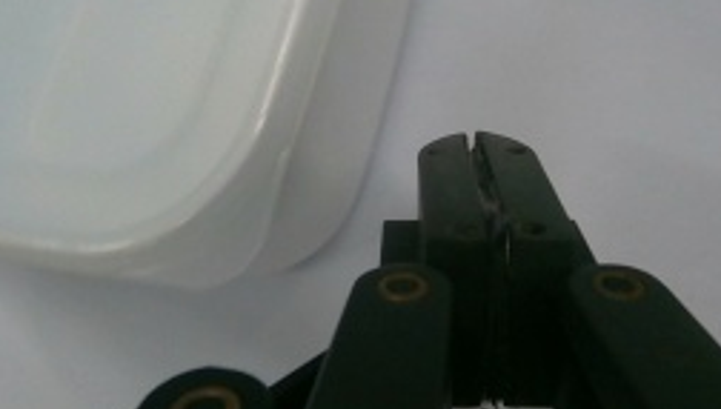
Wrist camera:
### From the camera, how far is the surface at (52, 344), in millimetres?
The camera is 175 millimetres from the surface at (52, 344).

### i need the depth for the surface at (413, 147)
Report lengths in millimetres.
Looks like 158 millimetres.

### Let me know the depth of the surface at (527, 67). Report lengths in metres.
It's about 0.153 metres away.

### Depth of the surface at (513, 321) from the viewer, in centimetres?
7.9 centimetres from the camera.

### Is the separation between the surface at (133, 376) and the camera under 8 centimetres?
no

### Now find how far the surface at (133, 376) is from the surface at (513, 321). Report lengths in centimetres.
It comes to 12.0 centimetres.

